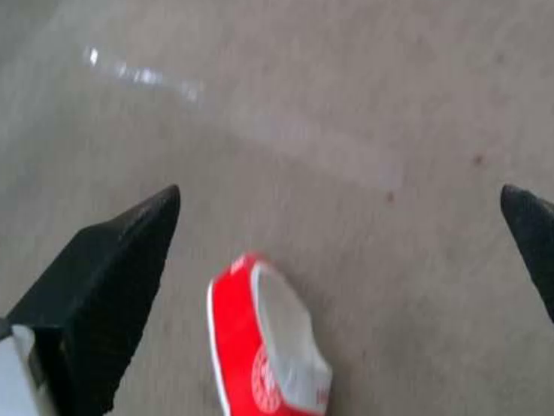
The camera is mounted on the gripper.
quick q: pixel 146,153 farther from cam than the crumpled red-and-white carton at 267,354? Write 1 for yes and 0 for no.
1
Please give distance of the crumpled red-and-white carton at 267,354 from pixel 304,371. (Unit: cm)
3.1 centimeters
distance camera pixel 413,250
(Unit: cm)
29.4 centimeters
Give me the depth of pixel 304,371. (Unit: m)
0.246 meters
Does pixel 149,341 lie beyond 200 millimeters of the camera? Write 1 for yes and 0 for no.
1
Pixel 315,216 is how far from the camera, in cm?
32.8 centimeters
